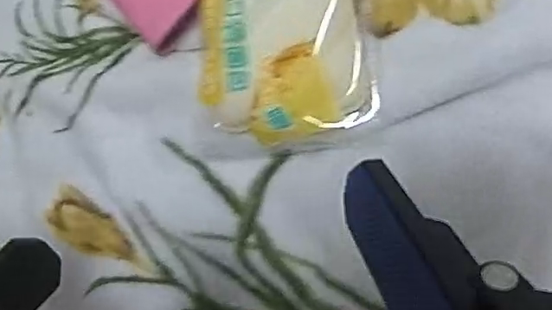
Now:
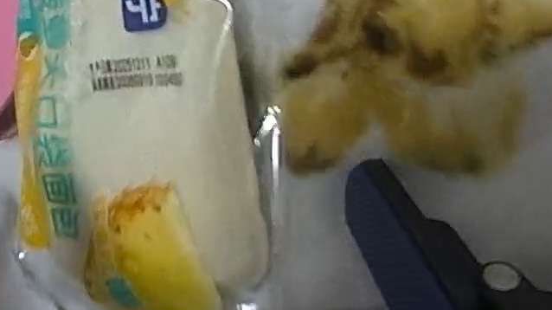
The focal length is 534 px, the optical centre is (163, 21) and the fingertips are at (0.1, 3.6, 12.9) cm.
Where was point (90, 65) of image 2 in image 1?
out of view
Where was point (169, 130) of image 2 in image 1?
[313, 9]
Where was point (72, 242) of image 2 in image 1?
[242, 92]
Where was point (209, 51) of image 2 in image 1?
out of view
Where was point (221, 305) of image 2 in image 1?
[343, 116]
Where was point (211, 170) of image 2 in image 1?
[337, 30]
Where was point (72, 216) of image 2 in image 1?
[244, 75]
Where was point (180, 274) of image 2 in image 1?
[319, 96]
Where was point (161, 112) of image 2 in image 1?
[308, 0]
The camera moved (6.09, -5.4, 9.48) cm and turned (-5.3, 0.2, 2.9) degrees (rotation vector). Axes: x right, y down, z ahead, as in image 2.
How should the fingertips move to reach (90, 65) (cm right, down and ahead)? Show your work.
In image 1: out of view, so can't triangulate
Depth ≈ 13.5 cm
Right of the camera = (x − centre x) × depth ÷ focal length = (90 − 163) × 13.5 ÷ 534 = -1.8 cm
Down from the camera = (y − centre y) × depth ÷ focal length = (65 − 21) × 13.5 ÷ 534 = 1.1 cm
Offset = (right, down, depth) − fingertips = (-1.8, 1.1, 13.5) − (0.1, 3.6, 12.9) = (-1.9, -2.5, 0.6) cm
Would the fingertips close on that exact spot? no
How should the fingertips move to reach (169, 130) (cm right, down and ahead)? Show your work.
In image 1: (313, 9)
Lens distortion: small
Corrected for the turn = (313, 9) rotated by (5.3, -0.2, -2.9) degrees = (310, -48)
Parallax in y = -48 − 130 = -178 px
Pixels from centre = -48 − 21 = -69 px
Depth = (focal length × move down − pixels from centre × move ahead) ÷ parallax = (534 × (-5.4) − (-69) × 9.48) ÷ (-178) = (-2883.6 − (-654.12)) ÷ (-178) = -2229.48 ÷ (-178) = 12.5 cm
Right of the camera = (x − centre x) × depth ÷ focal length = (169 − 163) × 12.5 ÷ 534 = 0.1 cm
Down from the camera = (y − centre y) × depth ÷ focal length = (130 − 21) × 12.5 ÷ 534 = 2.6 cm
Offset = (right, down, depth) − fingertips = (0.1, 2.6, 12.5) − (0.1, 3.6, 12.9) = (0.0, -1.0, -0.4) cm
Would the fingertips close on that exact spot? maybe
